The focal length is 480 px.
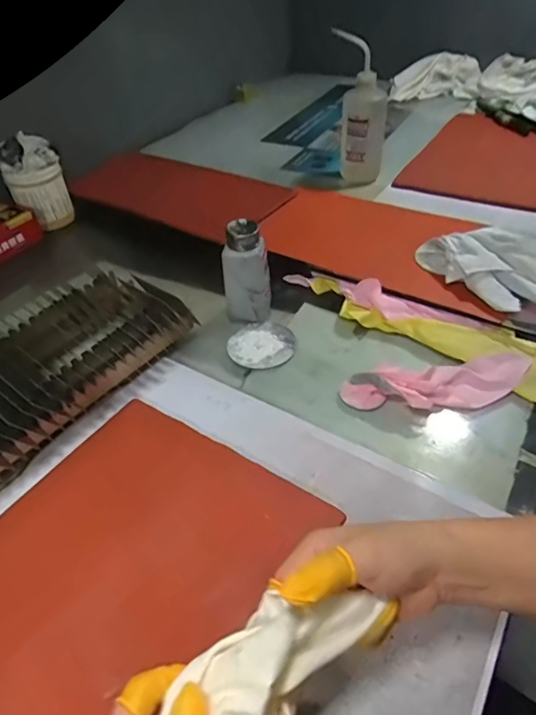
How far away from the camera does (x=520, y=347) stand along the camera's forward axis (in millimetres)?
566

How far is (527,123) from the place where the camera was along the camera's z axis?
1011 millimetres

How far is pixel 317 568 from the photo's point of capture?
25.2 cm

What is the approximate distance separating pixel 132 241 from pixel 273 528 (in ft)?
2.15

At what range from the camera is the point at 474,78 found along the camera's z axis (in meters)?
1.20

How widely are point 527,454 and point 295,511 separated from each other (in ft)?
0.79

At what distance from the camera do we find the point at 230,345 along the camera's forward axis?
2.012ft

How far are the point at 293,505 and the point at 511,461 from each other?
22.2cm

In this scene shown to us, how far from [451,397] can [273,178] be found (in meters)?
0.77

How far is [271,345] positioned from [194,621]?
12.99 inches

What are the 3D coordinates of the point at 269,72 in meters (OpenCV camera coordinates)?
(0.006, -0.990, 1.672)

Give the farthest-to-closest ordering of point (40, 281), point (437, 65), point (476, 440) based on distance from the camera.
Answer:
point (437, 65)
point (40, 281)
point (476, 440)

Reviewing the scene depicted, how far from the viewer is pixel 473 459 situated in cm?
47.0

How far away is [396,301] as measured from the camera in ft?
2.05

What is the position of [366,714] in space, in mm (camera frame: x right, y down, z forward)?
(66, 241, 324)

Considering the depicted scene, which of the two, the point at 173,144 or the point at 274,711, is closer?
the point at 274,711

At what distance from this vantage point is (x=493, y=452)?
478 millimetres

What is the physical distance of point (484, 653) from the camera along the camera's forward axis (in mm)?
344

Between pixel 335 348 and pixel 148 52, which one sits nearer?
pixel 335 348

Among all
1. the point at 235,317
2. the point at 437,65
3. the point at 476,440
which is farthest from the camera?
the point at 437,65

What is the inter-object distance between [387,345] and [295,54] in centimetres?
141.9

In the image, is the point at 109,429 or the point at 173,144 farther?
the point at 173,144

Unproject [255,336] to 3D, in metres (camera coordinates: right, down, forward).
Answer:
(-0.017, -0.027, 0.619)
